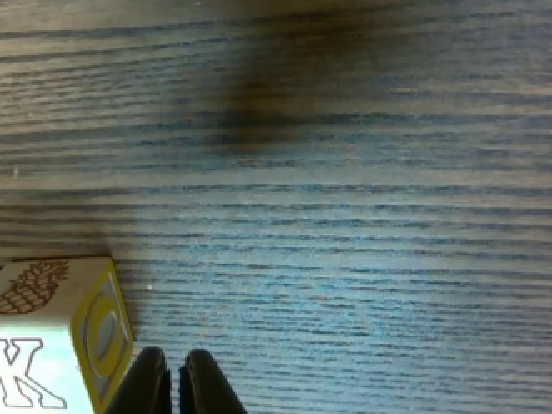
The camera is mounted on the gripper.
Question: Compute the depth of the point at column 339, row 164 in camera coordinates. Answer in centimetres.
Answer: 12.4 cm

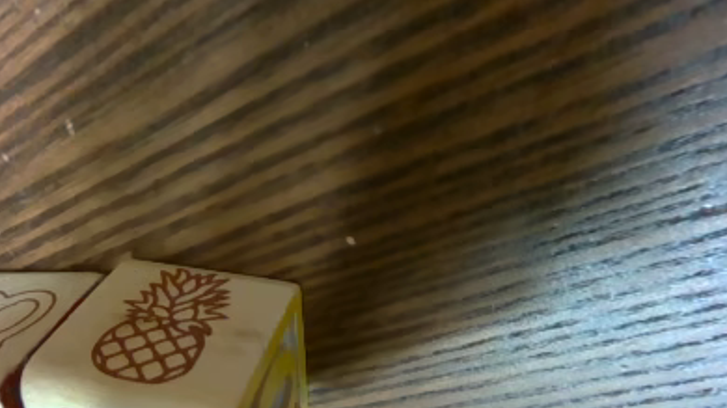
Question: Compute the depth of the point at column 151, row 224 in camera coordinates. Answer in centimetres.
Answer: 9.4 cm

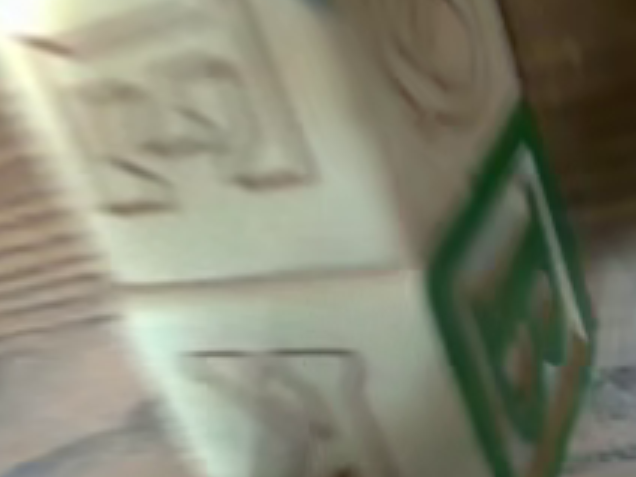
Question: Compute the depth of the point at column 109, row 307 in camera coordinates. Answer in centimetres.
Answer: 13.4 cm

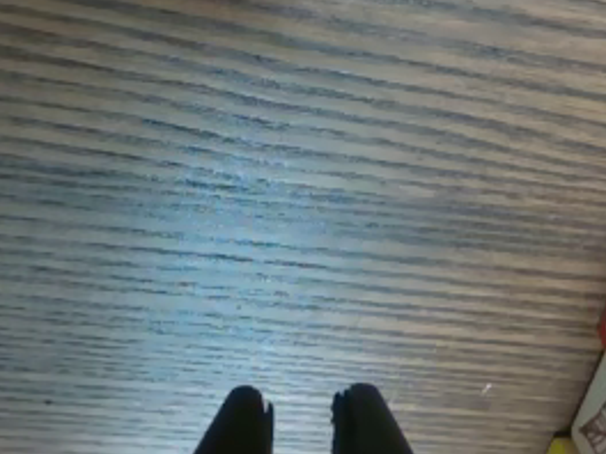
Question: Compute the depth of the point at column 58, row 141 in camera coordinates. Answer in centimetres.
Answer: 12.7 cm

